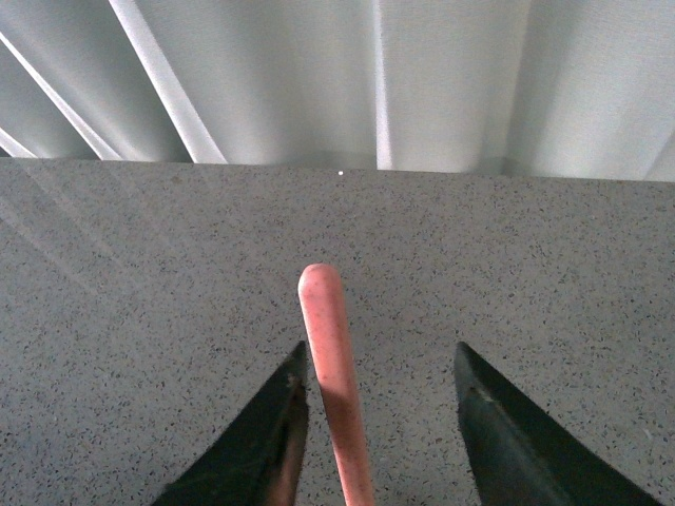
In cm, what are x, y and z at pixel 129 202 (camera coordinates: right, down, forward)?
(-21.5, -5.7, 43.0)

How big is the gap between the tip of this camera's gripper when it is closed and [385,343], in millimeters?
200

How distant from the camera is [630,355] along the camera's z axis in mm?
264

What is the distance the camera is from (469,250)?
0.329 m

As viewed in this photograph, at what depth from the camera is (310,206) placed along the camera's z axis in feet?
1.266

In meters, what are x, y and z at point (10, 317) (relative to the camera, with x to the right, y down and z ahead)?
(-0.289, 0.052, 0.366)

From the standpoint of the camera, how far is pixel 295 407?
0.259 ft

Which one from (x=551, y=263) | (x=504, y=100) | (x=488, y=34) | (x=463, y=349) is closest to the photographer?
(x=463, y=349)

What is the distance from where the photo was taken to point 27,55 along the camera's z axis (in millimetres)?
357

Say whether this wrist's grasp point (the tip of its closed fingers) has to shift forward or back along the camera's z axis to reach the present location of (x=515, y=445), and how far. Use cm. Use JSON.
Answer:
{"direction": "back", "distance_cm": 3.1}

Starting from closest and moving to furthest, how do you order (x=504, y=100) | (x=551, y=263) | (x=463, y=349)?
(x=463, y=349)
(x=551, y=263)
(x=504, y=100)

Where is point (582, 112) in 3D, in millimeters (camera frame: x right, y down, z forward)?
(185, -111, 315)

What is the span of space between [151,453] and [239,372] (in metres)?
0.076

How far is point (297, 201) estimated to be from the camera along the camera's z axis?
15.40 inches

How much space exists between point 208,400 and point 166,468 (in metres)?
0.048

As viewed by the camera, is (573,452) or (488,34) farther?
(488,34)

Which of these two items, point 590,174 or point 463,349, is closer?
point 463,349

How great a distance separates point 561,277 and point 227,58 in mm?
310

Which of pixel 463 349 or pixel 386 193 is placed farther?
pixel 386 193

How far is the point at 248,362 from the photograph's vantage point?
30.3cm

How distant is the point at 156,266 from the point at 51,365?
0.364ft

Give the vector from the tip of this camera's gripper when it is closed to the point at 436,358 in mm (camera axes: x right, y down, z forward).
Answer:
(58, 45, 182)

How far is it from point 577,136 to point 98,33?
41.0cm

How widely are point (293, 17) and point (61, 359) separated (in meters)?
0.327

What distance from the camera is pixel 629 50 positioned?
26.6 centimetres

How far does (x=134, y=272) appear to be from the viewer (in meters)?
0.373

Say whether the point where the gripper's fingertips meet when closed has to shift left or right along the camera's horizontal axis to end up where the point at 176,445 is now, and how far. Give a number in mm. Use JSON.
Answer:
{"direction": "left", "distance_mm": 115}
